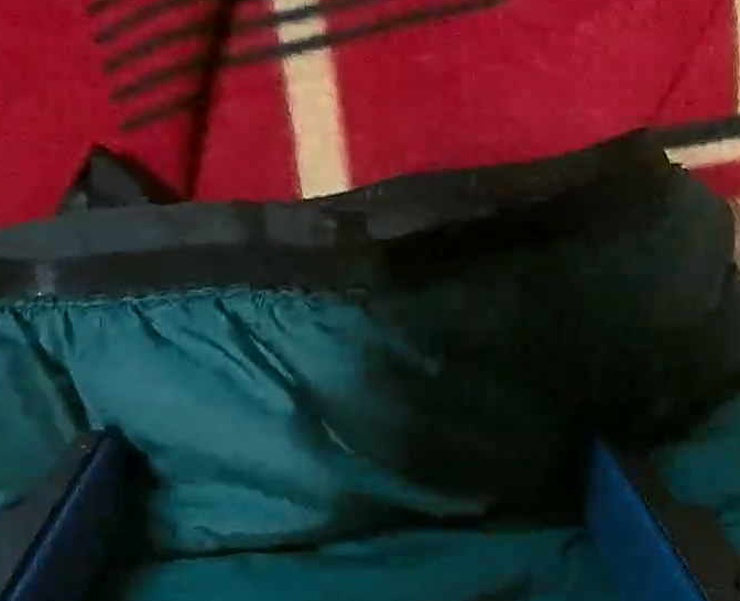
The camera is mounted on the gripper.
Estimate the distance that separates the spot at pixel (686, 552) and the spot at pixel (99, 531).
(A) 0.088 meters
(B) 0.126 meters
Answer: A
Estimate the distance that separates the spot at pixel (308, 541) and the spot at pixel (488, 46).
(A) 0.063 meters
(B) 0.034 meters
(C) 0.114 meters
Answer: C
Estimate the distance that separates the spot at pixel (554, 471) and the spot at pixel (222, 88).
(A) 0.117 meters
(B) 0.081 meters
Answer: A
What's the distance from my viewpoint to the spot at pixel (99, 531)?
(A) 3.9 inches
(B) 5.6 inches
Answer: A
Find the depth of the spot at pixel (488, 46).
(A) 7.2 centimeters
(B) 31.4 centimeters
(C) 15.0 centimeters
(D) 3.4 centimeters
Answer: C
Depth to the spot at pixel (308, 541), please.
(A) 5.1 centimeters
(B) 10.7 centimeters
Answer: B
